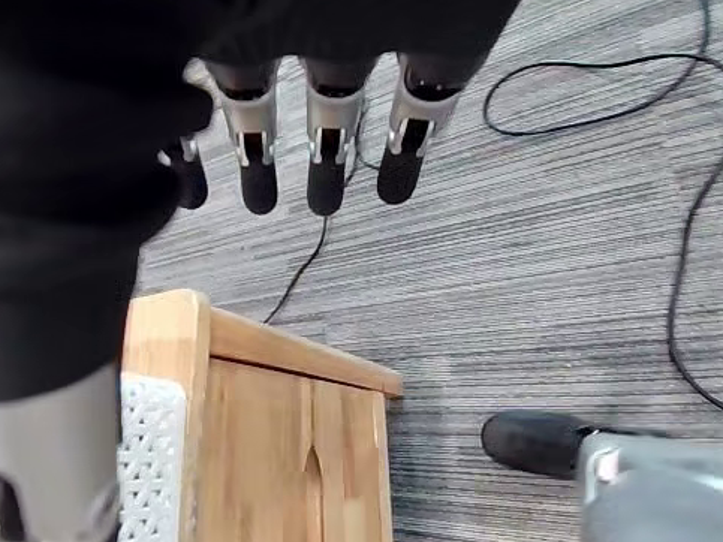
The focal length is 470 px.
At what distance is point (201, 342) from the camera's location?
1.036 ft

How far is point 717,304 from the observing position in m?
0.56

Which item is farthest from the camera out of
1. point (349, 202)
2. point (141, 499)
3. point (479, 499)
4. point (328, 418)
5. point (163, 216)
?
point (349, 202)

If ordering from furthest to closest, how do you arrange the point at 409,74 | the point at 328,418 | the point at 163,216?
the point at 328,418
the point at 409,74
the point at 163,216

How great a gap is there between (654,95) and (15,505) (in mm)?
786

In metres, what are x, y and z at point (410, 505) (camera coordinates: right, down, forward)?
(0.067, 0.319, 0.625)

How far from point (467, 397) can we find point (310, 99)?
558 millimetres

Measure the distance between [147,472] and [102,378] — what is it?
23.1 cm

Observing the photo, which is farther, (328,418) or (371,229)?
(371,229)

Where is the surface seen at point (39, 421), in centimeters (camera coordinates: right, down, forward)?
(-4.2, 2.0, 5.7)

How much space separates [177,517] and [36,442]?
0.812 feet

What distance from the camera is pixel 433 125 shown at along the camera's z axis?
0.490ft

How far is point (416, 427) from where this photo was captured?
0.66 meters

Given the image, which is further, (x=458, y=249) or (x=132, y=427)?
(x=458, y=249)

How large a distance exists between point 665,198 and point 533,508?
41.3 centimetres

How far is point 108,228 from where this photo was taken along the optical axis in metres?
0.05

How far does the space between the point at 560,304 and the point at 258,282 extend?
1.640 ft

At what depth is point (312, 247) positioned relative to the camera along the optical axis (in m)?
0.82

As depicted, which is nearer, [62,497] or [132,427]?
[62,497]

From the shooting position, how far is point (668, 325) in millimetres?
577

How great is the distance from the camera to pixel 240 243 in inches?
35.42

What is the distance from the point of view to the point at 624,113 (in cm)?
67.6

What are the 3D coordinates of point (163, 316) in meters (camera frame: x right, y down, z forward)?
(-0.144, 0.033, 0.329)
